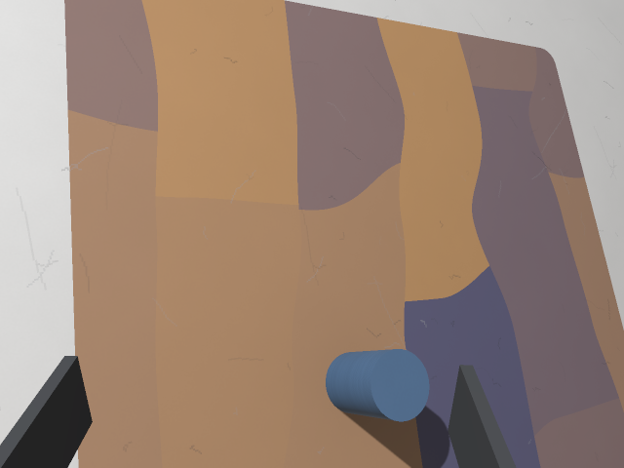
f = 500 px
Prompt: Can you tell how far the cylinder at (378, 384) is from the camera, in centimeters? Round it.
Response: 17 centimeters.

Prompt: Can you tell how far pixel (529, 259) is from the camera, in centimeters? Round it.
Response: 27 centimeters.

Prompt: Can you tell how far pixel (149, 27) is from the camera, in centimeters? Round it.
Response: 21 centimeters.

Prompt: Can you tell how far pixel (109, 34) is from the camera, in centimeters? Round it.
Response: 20 centimeters.

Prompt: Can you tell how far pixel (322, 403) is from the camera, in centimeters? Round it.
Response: 20 centimeters.

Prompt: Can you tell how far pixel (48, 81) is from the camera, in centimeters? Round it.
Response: 19 centimeters.

